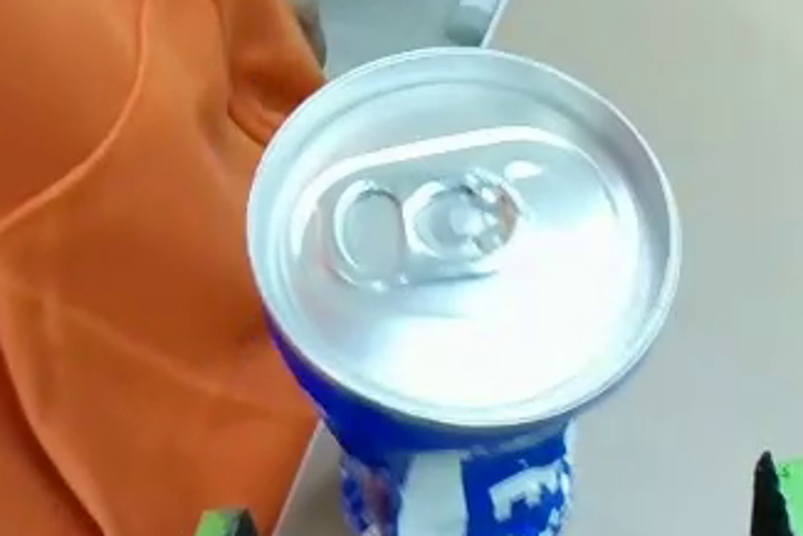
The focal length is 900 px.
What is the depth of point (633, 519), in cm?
21.2
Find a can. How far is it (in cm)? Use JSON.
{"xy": [460, 317], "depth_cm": 10.0}
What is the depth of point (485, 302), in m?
0.101
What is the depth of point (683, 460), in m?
0.219
